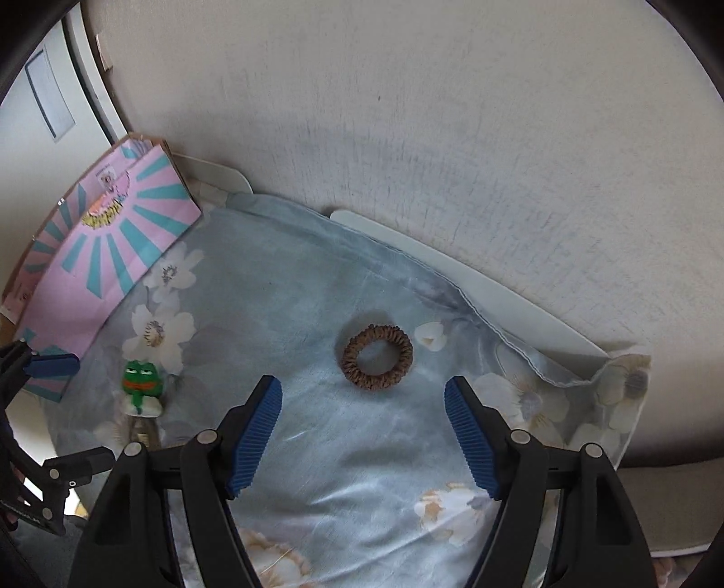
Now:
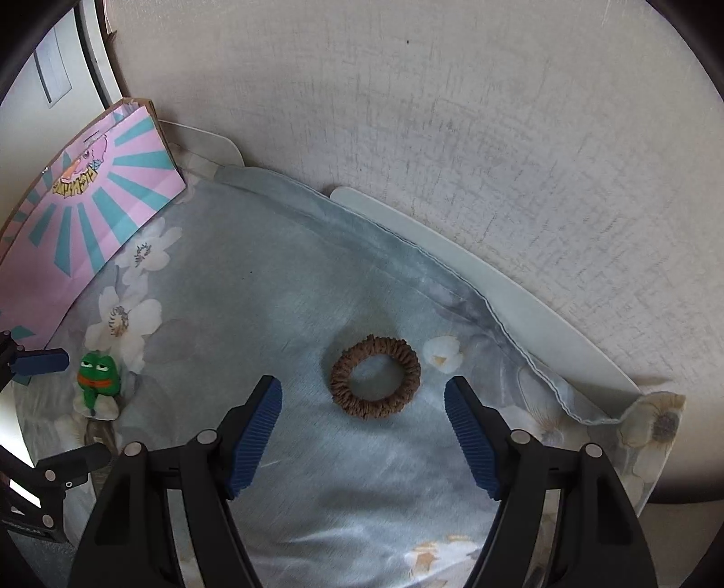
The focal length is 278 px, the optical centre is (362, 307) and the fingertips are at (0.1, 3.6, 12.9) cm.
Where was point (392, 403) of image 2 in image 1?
[392, 375]
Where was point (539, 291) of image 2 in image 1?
[503, 279]
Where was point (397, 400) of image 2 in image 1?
[396, 373]
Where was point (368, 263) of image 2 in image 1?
[365, 269]
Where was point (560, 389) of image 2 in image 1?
[533, 357]
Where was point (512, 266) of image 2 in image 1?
[478, 261]
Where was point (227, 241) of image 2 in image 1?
[245, 259]
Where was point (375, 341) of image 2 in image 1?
[375, 329]
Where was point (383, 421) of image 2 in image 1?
[386, 390]
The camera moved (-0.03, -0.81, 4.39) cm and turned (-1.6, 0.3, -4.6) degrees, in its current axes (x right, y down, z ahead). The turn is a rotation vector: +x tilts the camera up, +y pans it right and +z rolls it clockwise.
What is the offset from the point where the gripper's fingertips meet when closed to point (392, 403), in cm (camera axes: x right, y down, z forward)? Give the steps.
Same point in image 1: (392, 375)
Lens distortion: too large to triangulate
Depth by eye ≈ 13.5 cm
Right of the camera ≈ 1.5 cm
Down from the camera ≈ 4.9 cm
From the fingertips = (right, down, depth) - fingertips = (1.5, 4.9, 13.5) - (0.1, 3.6, 12.9) = (1.4, 1.3, 0.6) cm
Would the fingertips close on that exact spot? maybe
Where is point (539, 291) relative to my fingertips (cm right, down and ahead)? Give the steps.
Same point in image 1: (503, 279)
Lens distortion: too large to triangulate
Depth by eye ≈ 13.6 cm
Right of the camera ≈ 10.2 cm
Down from the camera ≈ -0.9 cm
From the fingertips = (right, down, depth) - fingertips = (10.2, -0.9, 13.6) - (0.1, 3.6, 12.9) = (10.1, -4.5, 0.7) cm
Would the fingertips close on that exact spot? no
